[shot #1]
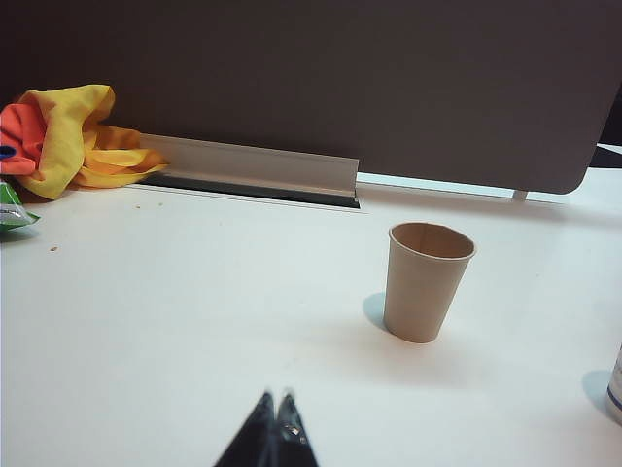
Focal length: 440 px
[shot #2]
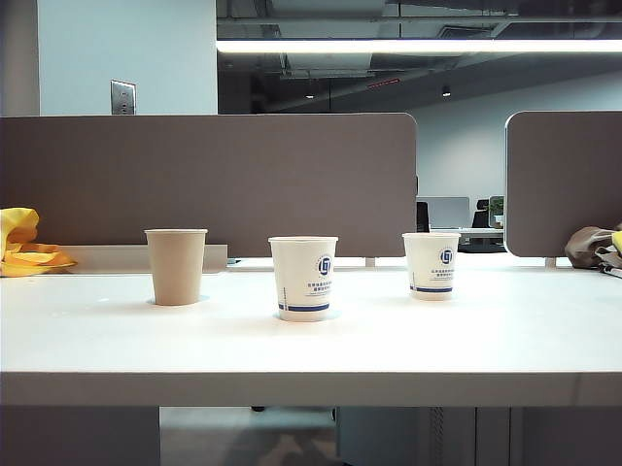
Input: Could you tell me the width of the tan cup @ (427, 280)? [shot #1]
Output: Around 6.2 centimeters
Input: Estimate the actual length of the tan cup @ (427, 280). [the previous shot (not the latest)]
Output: Around 10.9 centimeters
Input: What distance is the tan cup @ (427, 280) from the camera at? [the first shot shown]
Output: Around 36.3 centimeters
